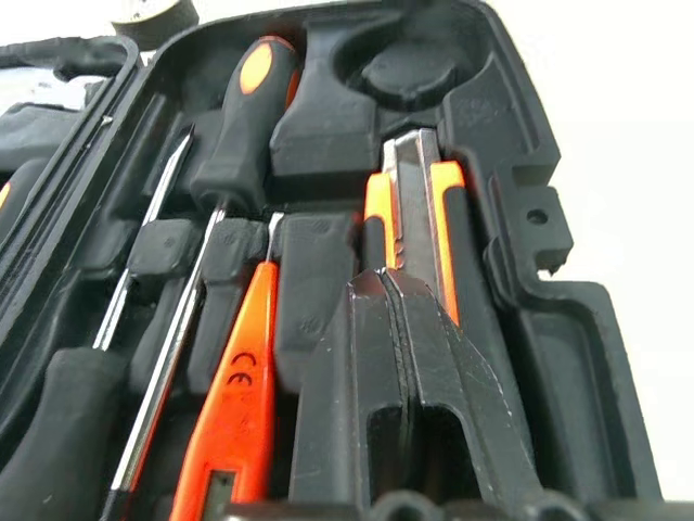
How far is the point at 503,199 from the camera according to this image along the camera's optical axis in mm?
105

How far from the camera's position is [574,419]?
7.8 cm

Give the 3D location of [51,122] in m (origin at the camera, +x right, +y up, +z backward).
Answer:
(-0.119, 0.056, -0.169)

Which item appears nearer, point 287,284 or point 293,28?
point 287,284

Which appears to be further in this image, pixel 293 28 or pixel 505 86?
pixel 293 28

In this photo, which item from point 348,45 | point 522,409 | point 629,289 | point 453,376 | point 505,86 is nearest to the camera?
point 453,376

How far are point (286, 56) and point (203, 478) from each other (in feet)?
0.51

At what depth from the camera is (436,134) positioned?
139mm

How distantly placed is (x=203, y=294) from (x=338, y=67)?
0.334ft

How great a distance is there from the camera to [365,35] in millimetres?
175

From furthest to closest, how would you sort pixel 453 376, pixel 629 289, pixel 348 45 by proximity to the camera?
pixel 348 45, pixel 629 289, pixel 453 376

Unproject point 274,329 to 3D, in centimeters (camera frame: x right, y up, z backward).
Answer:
(-1.7, -1.6, -10.2)

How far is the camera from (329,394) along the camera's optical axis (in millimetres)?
61

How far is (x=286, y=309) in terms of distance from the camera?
102 mm

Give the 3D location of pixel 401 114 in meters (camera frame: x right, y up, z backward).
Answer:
(0.019, 0.052, -0.151)

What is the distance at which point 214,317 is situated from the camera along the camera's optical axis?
109 mm

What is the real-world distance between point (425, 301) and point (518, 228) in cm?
3.5

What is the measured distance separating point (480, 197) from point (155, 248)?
0.09 m

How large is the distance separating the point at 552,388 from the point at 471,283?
1.15 inches

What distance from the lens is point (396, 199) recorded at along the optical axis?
0.407ft

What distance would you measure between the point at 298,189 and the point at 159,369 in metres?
0.07

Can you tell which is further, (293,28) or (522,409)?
(293,28)

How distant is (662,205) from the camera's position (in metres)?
0.12
